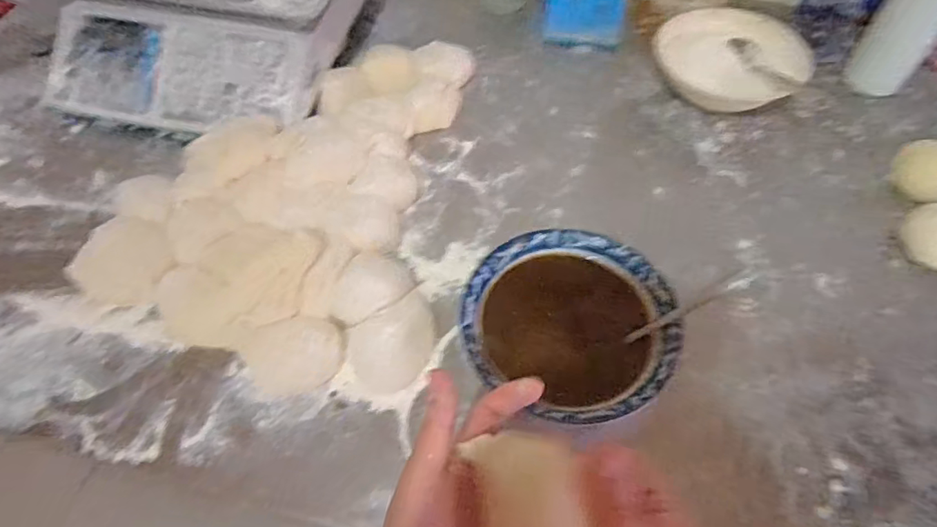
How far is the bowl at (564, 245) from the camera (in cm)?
47.0
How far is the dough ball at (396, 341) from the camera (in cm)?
47.8
